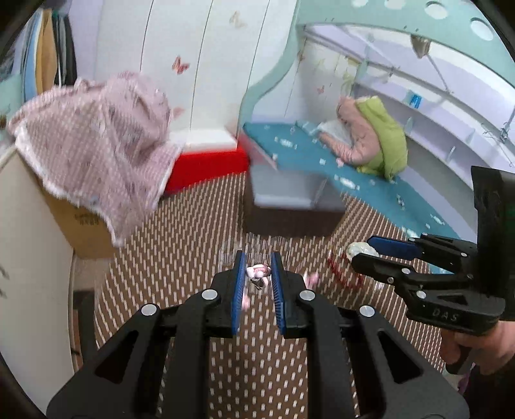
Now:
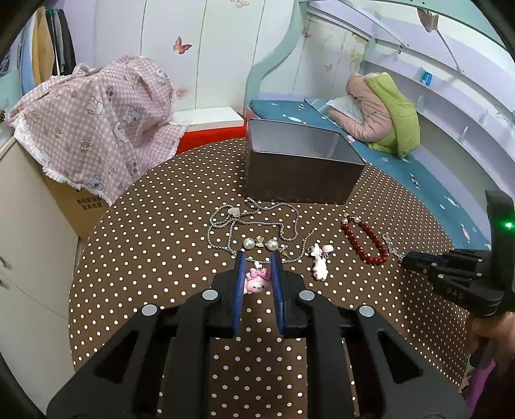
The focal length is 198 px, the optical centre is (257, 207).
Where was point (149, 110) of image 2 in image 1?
[147, 130]
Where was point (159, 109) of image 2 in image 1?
[157, 129]
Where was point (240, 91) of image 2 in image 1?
[235, 112]
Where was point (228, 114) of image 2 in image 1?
[221, 136]
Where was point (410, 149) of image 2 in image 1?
[397, 170]
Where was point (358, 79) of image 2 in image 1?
[349, 103]
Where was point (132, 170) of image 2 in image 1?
[130, 191]
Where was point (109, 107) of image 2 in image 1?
[111, 127]
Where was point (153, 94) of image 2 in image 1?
[151, 114]
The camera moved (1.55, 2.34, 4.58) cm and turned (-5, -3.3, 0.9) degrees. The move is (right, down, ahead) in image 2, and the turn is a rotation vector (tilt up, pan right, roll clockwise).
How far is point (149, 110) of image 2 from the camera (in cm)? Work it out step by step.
In image 1: (147, 130)
Lens distortion: too large to triangulate
Estimated depth ≈ 76.3 cm
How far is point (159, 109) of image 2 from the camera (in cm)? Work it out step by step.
In image 1: (157, 129)
Lens distortion: too large to triangulate
Estimated depth ≈ 87.9 cm
